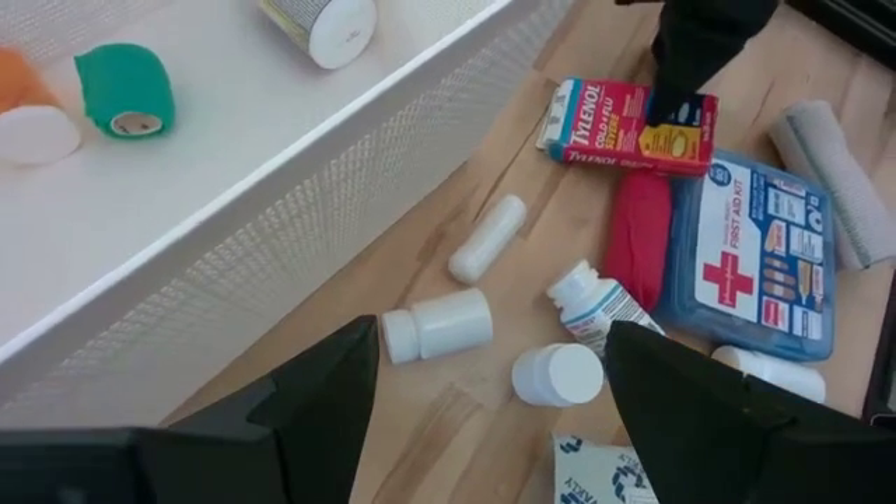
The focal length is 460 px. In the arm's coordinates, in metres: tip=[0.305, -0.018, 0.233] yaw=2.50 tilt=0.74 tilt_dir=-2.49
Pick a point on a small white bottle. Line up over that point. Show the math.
Small white bottle: pixel (437, 325)
Where the gripper would land: (387, 398)
Gap right in the picture ~ 0.031 m
Gap up in the picture ~ 0.050 m
Picture right, in the arm's axes = (cos(yaw), sin(yaw)) = (cos(2.50), sin(2.50)) = (-0.801, 0.598)
Picture up, in the arm's axes = (-sin(yaw), cos(yaw)) = (-0.598, -0.801)
Move = gap right * picture right + gap up * picture up = 0.031 * (-0.801, 0.598) + 0.050 * (-0.598, -0.801) = (-0.055, -0.022) m
Target = tip + move = (0.305, -0.018) + (-0.055, -0.022) = (0.250, -0.040) m
Distance to move = sqrt((-0.055)**2 + (-0.022)**2) = 0.059 m
Already lined up (within 0.02 m)? 0.059 >= 0.02, so no
